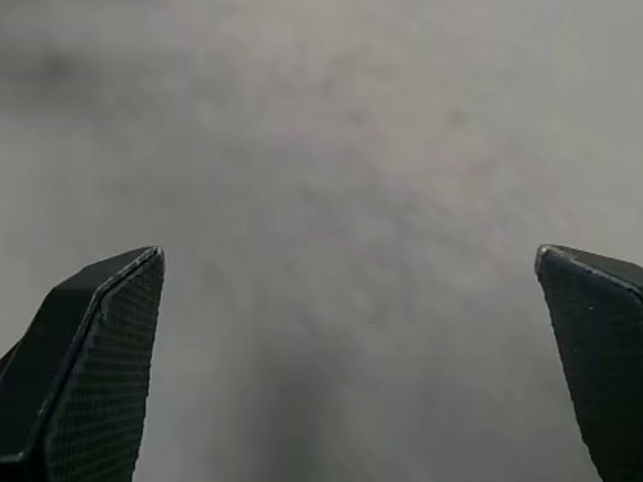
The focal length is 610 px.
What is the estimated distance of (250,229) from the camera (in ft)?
0.52

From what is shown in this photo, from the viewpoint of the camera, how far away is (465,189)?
17.1 cm

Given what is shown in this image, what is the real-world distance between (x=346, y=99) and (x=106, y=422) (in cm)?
13.4

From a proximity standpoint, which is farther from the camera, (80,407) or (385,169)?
(385,169)

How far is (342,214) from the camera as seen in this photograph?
0.16 meters

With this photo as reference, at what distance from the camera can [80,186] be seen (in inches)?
6.42

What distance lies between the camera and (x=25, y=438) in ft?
0.19

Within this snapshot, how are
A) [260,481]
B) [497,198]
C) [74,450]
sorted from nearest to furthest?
[74,450] → [260,481] → [497,198]

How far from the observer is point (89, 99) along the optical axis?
0.18 meters

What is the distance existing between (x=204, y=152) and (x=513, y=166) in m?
0.09

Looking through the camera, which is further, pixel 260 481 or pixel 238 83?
pixel 238 83

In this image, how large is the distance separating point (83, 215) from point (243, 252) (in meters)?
0.04

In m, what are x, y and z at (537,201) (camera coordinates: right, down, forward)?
(0.059, -0.011, 0.171)

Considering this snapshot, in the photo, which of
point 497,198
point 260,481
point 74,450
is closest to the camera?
point 74,450

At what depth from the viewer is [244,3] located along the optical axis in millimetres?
205

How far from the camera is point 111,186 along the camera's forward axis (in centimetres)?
16.4

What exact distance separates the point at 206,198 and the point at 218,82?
4.5 cm

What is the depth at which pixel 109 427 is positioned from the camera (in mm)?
74

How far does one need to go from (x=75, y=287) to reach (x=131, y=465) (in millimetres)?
26

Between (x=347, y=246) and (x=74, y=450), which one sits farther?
(x=347, y=246)

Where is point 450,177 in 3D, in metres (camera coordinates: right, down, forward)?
(0.036, -0.018, 0.173)

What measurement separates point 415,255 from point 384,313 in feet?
0.06

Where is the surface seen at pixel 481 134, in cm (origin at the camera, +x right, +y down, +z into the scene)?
(4.7, -3.2, 18.2)
